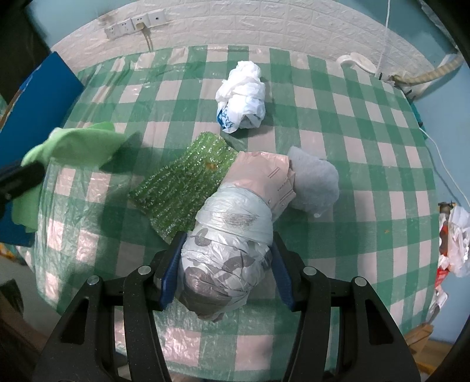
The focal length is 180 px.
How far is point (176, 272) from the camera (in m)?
0.084
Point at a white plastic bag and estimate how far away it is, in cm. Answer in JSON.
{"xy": [240, 94], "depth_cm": 14.9}
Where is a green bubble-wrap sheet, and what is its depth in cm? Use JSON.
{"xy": [170, 197], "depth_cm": 15.7}
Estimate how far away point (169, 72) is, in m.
0.208
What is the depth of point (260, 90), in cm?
15.7
